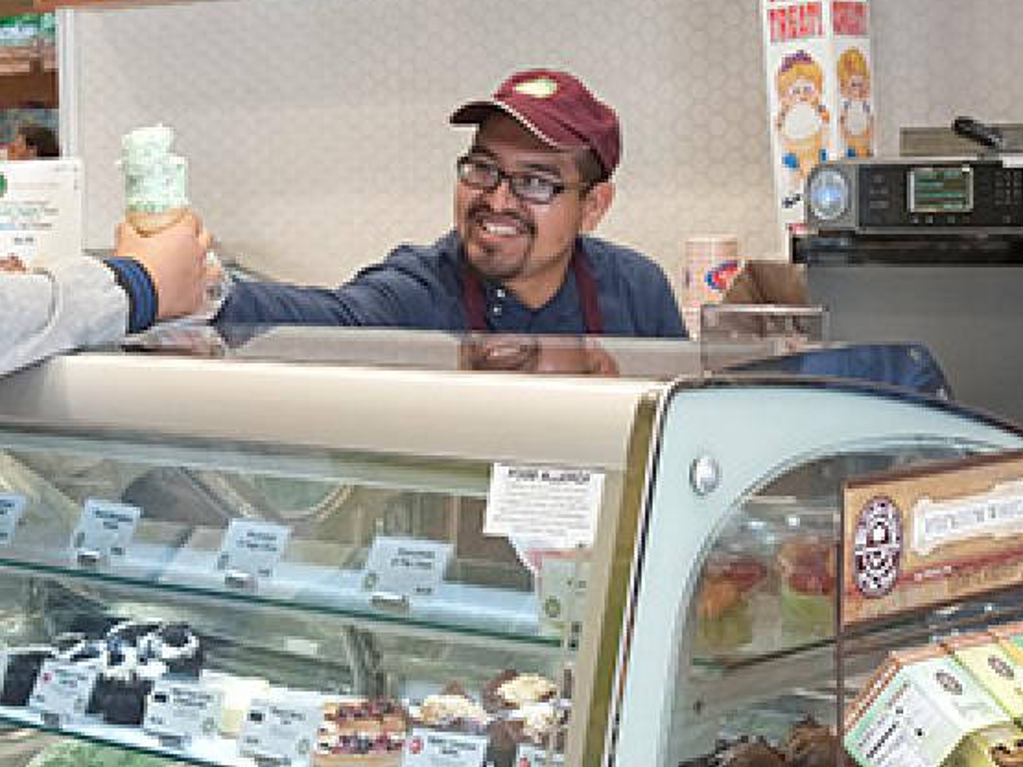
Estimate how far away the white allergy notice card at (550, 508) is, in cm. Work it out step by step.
Edges: (484, 508), (600, 508)
Physical size ≈ 8.4 cm
Apparent size = 600 - 484 = 116 px
Focal length ≈ 2330 px
Distance from the camera = focal length · physical size / apparent size = 2330 · 8.4 / 116 = 168.7 cm
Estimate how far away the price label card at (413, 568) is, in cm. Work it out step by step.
Edges: (363, 567), (448, 567)
Physical size ≈ 7.3 cm
Apparent size = 448 - 363 = 85 px
Distance from the camera = focal length · physical size / apparent size = 2330 · 7.3 / 85 = 200.1 cm
